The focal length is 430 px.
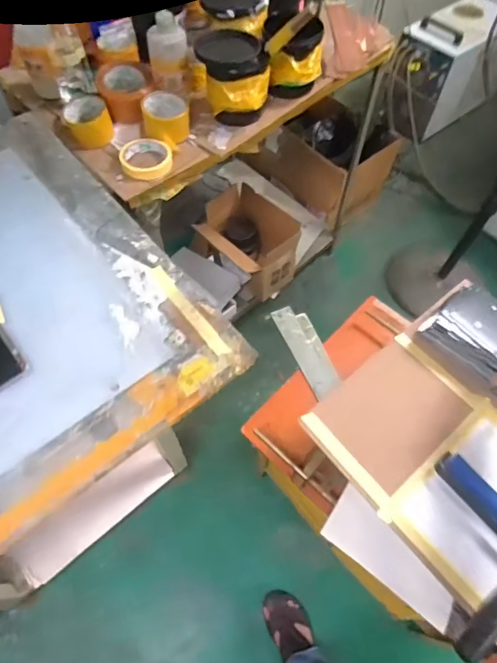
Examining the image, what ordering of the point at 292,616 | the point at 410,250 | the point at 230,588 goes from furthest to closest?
the point at 410,250 > the point at 230,588 > the point at 292,616

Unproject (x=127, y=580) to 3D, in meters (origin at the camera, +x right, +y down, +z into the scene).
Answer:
(-0.344, 0.707, 1.209)

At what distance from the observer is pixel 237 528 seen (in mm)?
1344

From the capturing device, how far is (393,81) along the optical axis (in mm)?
1930

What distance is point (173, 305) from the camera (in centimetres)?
62.2

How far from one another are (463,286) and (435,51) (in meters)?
1.621

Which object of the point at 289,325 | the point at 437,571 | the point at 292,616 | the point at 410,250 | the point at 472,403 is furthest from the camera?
the point at 410,250

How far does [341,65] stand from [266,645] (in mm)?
1556

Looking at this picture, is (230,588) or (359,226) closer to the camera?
(230,588)

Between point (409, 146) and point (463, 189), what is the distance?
33.6 cm

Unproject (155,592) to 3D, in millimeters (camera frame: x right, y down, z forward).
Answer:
(-268, 751, 1225)

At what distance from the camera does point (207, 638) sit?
1.217 meters

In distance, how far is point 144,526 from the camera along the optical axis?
126.0cm

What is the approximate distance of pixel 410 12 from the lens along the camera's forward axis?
201.8 cm

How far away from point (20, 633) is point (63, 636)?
4.69 inches

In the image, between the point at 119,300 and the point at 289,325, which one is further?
the point at 289,325

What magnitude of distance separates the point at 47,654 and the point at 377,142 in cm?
188.9

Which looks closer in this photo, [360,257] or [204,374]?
[204,374]

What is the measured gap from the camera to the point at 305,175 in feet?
5.826

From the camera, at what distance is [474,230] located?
4.742 ft

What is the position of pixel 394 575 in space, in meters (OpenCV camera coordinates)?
(0.245, 0.409, 0.713)

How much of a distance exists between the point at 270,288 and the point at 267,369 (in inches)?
11.05

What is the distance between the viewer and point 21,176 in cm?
78.1
